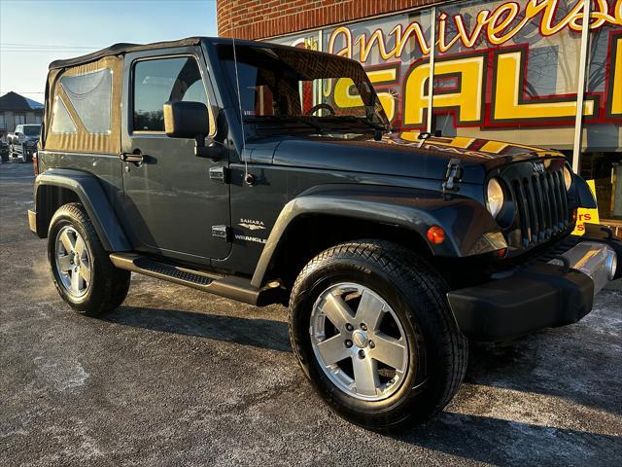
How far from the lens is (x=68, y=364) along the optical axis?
330cm

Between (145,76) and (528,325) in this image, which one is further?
(145,76)

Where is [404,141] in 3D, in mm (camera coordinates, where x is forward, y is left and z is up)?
(2955, -519, 509)

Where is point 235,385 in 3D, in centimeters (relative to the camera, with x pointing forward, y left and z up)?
(300, 42, -86)

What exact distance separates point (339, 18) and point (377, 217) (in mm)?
6177

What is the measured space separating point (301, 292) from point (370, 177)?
0.66 metres

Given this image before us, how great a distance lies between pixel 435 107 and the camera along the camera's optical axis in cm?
712

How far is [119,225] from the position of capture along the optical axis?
3.84 meters

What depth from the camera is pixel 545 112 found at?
6156mm

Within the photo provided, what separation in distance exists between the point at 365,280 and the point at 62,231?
2902mm

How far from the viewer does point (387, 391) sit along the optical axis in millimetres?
2467

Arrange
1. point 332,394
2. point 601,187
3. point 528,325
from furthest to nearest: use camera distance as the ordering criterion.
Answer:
point 601,187 > point 332,394 > point 528,325

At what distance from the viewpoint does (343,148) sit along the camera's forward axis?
8.87ft

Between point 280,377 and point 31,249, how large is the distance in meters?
5.05

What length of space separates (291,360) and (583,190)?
2.22 meters

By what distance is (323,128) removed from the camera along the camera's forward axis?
3389 mm

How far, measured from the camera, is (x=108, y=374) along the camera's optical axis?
316 cm

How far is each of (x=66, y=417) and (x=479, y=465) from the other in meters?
1.98

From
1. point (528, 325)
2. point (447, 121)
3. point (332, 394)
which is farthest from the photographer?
point (447, 121)

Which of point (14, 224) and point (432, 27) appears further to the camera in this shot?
point (14, 224)

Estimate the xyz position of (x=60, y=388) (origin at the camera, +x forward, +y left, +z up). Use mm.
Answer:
(2984, 1400, -867)

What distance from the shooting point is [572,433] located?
8.21ft
